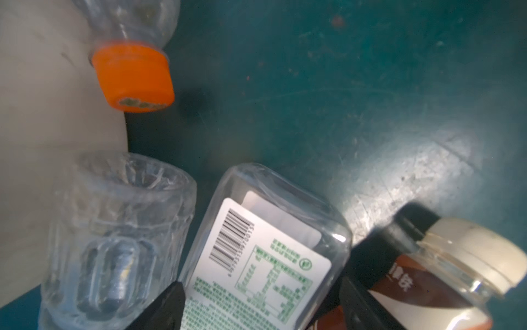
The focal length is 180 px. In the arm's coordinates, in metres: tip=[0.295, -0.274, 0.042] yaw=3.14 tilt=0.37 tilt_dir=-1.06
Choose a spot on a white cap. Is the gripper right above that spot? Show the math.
White cap: pixel (449, 233)
Spot straight below the gripper: (257, 288)
Gap right in the picture ≈ 0.092 m
Gap up in the picture ≈ 0.027 m
Picture right, in the arm's axes = (cos(yaw), sin(yaw)) = (cos(3.14), sin(3.14)) = (-1.000, 0.002)
Picture up, in the arm's axes = (-sin(yaw), cos(yaw)) = (-0.002, -1.000)
Move = gap right × picture right + gap up × picture up = 0.092 × (-1.000, 0.002) + 0.027 × (-0.002, -1.000) = (-0.092, -0.027) m
Goal = tip + move = (0.295, -0.274) + (-0.092, -0.027) = (0.203, -0.301) m
Length of the move = √((-0.092)² + (-0.027)²) = 0.096 m
Lined up (within 0.02 m)? 0.096 ≥ 0.02, so no
